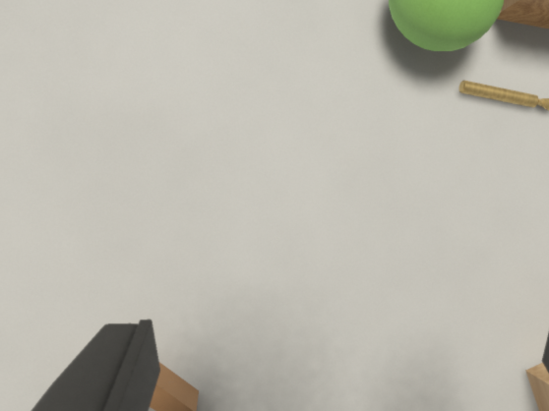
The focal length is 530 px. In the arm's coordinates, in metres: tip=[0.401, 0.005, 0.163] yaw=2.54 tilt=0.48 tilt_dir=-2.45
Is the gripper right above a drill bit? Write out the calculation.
Drill bit: at (534, 101)
Spot straight below the gripper: (289, 264)
Error right in the picture ≈ 0.105 m
Error up in the picture ≈ 0.065 m
Picture right, in the arm's axes = (cos(yaw), sin(yaw)) = (cos(2.54), sin(2.54)) = (-0.824, 0.566)
Picture up, in the arm's axes = (-sin(yaw), cos(yaw)) = (-0.566, -0.824)
Move = error right × picture right + error up × picture up = 0.105 × (-0.824, 0.566) + 0.065 × (-0.566, -0.824) = (-0.123, 0.006) m
New position = tip + move = (0.401, 0.005) + (-0.123, 0.006) = (0.278, 0.011) m
Length of the move = √((-0.123)² + 0.006²) = 0.123 m
Lined up (within 0.02 m)? 0.123 ≥ 0.02, so no
